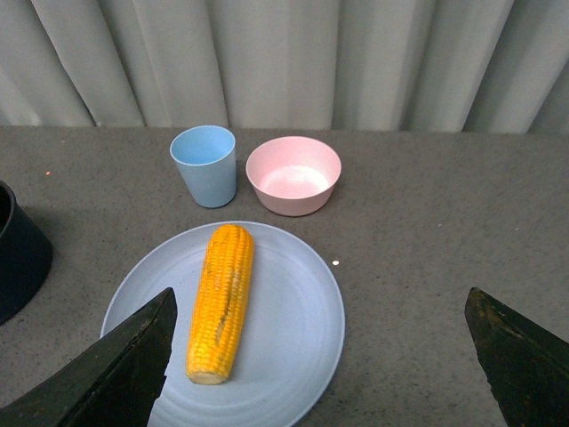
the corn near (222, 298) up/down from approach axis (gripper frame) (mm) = down 150
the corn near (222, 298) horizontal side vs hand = left
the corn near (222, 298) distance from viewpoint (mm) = 314
